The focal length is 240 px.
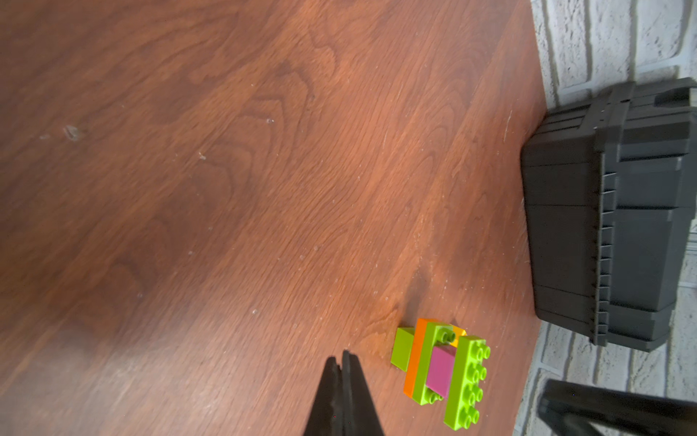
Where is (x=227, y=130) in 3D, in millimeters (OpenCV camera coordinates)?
(-63, -48, 134)

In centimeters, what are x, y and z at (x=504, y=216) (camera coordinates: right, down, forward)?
(26.2, -1.4, 39.5)

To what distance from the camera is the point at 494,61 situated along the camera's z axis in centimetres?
32.6

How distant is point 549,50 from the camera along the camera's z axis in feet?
1.424

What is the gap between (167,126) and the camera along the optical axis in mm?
118

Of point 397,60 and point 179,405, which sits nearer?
point 179,405

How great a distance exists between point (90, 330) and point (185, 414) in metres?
0.064

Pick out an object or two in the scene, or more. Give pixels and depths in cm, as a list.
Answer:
- pink block (439,372): 20.2 cm

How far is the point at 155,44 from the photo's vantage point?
11.2 cm

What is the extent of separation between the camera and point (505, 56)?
1.149 feet

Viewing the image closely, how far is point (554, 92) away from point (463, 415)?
0.566 m

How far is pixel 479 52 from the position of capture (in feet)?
0.982

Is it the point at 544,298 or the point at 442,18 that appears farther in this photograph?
the point at 544,298

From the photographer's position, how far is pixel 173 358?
126 mm

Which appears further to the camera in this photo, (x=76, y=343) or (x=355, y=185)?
(x=355, y=185)

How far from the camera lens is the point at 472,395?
0.195 metres

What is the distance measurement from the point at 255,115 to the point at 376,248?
13.4cm

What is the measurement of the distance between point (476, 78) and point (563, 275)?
39.8 centimetres
